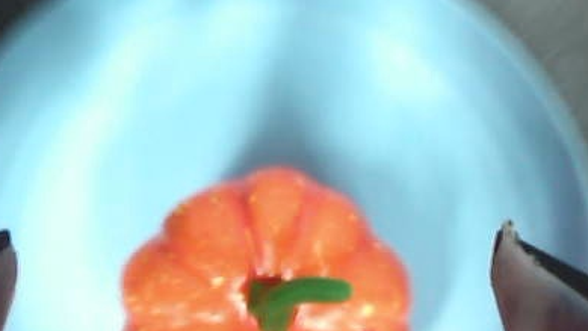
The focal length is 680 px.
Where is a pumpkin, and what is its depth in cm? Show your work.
Position in the image: (266, 300)
Endpoints: (126, 309), (407, 320)
Span in the image = sqrt((407 - 126)**2 + (320 - 309)**2) = 281 px
True span ~ 7.0 cm
Depth = focal length * true span / span in the image = 680 * 7.0 / 281 = 16.9 cm
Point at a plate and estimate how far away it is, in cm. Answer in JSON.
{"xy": [209, 55], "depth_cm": 23.0}
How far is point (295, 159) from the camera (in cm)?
22.5
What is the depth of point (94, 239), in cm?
22.8
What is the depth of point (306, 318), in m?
0.17
